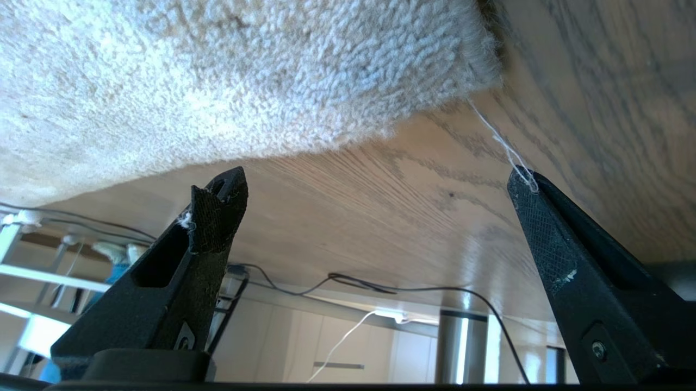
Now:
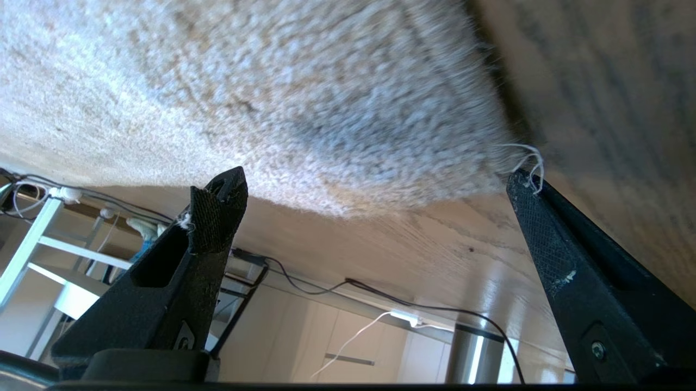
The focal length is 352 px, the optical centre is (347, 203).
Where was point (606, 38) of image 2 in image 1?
out of view
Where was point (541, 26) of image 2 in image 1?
out of view
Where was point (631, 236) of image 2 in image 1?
[594, 140]
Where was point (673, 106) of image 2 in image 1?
out of view
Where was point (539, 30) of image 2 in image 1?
out of view
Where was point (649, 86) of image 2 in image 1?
out of view
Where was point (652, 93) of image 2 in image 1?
out of view
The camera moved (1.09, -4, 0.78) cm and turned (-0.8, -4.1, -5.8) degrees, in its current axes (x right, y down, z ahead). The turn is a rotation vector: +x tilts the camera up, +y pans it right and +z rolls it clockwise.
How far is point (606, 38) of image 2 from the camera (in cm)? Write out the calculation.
Match in image 1: out of view, so can't triangulate
Estimated depth ~ 8.4 cm
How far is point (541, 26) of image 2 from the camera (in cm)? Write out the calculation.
Match in image 1: out of view, so can't triangulate
Estimated depth ~ 8.6 cm
